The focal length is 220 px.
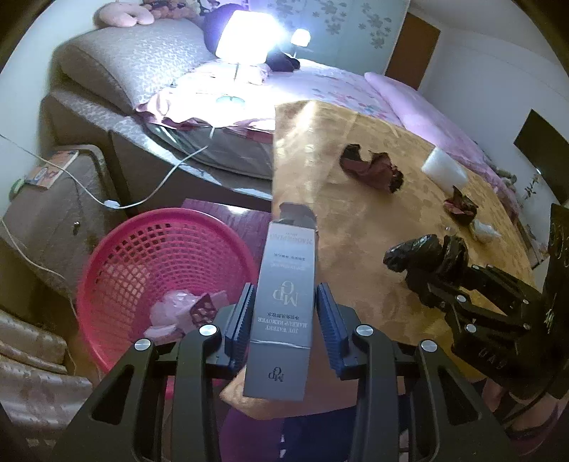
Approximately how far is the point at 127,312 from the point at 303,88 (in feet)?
3.711

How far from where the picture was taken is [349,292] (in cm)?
15.5

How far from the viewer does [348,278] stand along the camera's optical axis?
0.162 metres

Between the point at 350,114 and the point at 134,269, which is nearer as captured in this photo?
the point at 134,269

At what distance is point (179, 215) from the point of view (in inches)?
9.54

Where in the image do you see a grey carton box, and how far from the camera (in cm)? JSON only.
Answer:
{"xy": [285, 305], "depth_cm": 10.1}

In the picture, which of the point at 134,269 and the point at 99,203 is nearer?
the point at 134,269

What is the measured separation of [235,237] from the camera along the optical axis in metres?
0.233

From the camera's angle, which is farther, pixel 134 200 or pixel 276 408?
pixel 134 200

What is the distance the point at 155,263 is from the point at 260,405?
23.8 centimetres

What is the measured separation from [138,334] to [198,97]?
79.4 cm

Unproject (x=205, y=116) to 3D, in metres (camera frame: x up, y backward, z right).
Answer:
(0.391, -0.605, -0.256)

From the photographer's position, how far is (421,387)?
0.050 m

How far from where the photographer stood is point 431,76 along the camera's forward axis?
8.277 ft

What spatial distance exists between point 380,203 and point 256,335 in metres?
0.196

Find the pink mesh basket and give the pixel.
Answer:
[117,256]

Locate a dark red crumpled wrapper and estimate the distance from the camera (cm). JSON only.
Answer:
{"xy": [371, 170], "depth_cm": 21.8}

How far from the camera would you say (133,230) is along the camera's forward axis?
0.225m

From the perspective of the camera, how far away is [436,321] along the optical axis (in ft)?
0.498

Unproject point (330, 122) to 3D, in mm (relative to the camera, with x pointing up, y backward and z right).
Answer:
(188, -323, 77)

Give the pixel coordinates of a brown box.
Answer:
(46,209)
